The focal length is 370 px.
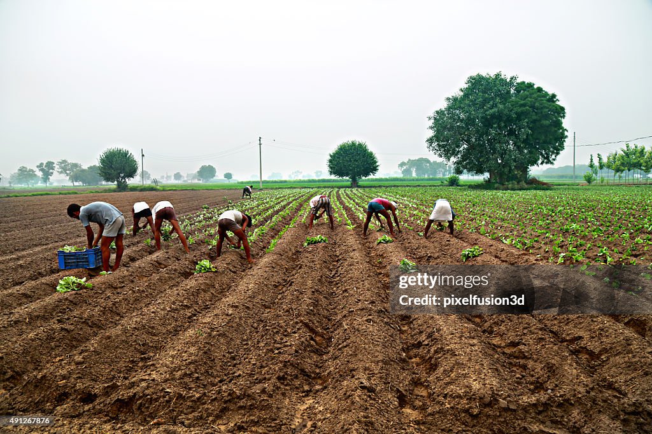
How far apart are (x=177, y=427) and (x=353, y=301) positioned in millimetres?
3829

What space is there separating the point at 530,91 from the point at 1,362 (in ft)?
172

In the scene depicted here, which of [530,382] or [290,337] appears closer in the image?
[530,382]

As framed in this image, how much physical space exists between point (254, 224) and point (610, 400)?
46.7 ft

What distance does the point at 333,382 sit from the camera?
446cm

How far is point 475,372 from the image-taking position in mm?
4418

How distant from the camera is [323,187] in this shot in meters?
74.6

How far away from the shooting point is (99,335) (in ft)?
18.1

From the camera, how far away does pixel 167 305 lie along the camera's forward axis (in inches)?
262

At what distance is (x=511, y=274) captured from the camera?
26.3 ft

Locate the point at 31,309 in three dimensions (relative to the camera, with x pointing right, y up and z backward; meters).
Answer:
(-5.08, -1.60, -6.32)

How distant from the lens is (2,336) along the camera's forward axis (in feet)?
17.9

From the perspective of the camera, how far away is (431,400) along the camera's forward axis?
4.16 m

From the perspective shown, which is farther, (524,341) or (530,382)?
(524,341)

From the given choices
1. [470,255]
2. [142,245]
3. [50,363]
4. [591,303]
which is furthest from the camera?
[142,245]

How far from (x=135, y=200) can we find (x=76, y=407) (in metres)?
38.2

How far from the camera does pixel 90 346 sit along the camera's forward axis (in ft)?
16.9

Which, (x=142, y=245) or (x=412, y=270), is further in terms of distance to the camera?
(x=142, y=245)

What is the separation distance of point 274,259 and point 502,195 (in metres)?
28.1

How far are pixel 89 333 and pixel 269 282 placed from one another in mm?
3443

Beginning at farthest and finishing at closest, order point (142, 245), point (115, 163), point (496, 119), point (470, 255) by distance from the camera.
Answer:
point (115, 163) > point (496, 119) > point (142, 245) > point (470, 255)

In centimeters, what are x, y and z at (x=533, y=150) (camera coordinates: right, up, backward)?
(2473, 792, -4356)

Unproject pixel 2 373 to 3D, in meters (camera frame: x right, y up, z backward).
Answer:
(-4.20, -2.03, -4.75)
